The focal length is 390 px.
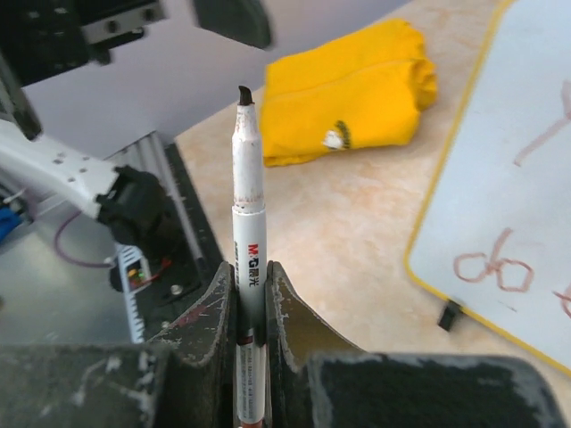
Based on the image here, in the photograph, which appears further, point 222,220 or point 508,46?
point 222,220

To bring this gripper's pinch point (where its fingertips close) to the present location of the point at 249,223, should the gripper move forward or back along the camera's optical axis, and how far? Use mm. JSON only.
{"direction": "back", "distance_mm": 41}

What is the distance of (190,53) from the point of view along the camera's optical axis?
2.343 feet

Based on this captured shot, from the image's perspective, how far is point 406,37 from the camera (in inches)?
23.23

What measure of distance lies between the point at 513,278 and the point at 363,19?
0.66 meters

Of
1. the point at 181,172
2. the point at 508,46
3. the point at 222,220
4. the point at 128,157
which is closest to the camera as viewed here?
the point at 508,46

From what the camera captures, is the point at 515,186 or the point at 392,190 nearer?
the point at 515,186

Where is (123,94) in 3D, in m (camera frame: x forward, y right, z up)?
(0.714, -0.308, 0.226)

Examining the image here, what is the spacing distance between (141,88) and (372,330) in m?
0.60

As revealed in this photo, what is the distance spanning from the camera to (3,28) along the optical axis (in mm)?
160

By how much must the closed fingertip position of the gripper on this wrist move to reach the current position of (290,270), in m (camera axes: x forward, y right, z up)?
(0.356, 0.017, -0.052)

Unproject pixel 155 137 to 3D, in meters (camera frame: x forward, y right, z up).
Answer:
(0.773, -0.265, 0.155)

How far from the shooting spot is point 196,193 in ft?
2.12

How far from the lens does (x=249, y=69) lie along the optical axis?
0.78 metres

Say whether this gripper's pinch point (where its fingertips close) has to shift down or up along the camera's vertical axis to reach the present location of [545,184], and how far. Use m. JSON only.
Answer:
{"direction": "up", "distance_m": 0.045}

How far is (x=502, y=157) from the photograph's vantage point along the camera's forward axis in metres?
0.33

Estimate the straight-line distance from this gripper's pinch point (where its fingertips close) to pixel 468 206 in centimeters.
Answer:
27.8

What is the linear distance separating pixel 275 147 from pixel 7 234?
1.858ft

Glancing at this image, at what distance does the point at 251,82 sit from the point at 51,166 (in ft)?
1.52

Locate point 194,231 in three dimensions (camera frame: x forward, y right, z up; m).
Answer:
(0.598, -0.144, -0.027)

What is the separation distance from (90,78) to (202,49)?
0.21 metres

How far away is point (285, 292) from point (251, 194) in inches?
1.19

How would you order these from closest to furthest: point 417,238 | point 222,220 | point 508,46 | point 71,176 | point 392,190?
point 508,46, point 417,238, point 71,176, point 392,190, point 222,220

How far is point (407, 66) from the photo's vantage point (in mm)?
534

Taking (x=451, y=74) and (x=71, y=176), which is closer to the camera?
(x=71, y=176)

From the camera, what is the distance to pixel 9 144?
0.43m

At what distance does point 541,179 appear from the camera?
315 mm
